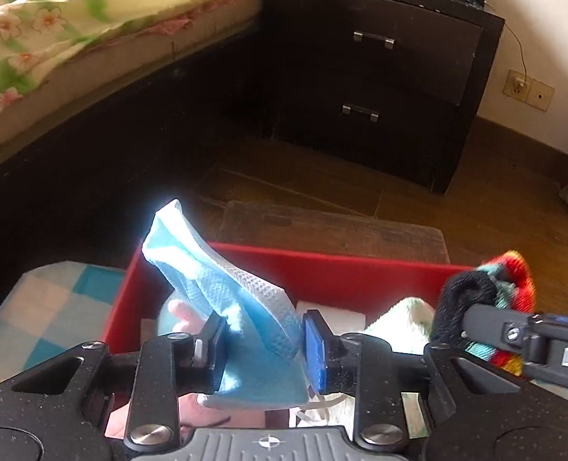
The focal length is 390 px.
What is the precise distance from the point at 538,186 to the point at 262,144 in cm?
90.1

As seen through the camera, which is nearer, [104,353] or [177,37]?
[104,353]

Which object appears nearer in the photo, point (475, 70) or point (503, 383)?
point (503, 383)

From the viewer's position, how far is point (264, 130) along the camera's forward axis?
1059 mm

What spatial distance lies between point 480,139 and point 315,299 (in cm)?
111.5

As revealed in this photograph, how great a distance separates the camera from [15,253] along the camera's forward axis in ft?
1.360

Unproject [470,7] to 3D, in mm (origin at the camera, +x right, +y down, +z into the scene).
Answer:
(397, -467, 659)

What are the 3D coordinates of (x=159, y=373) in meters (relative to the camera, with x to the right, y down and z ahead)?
(-0.028, 0.032, 0.081)

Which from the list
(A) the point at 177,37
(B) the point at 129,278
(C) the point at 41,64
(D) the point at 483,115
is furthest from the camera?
(D) the point at 483,115

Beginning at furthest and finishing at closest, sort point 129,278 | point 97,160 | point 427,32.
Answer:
point 427,32 > point 97,160 > point 129,278

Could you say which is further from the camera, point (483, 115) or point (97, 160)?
point (483, 115)

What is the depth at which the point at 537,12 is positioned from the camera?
86.8 cm

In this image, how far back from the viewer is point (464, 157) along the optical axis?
1.123 meters

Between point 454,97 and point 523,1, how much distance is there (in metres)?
0.522

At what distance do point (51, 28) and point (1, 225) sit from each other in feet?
0.843

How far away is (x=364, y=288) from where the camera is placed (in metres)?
0.312

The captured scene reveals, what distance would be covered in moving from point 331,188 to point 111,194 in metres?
0.526

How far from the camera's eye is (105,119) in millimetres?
503

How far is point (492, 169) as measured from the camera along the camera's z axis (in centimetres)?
111.2

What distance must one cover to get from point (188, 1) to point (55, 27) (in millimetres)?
241

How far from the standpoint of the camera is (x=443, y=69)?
76.1 cm

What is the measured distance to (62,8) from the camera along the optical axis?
396 mm

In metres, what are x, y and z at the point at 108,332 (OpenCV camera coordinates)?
(-0.109, 0.064, 0.221)
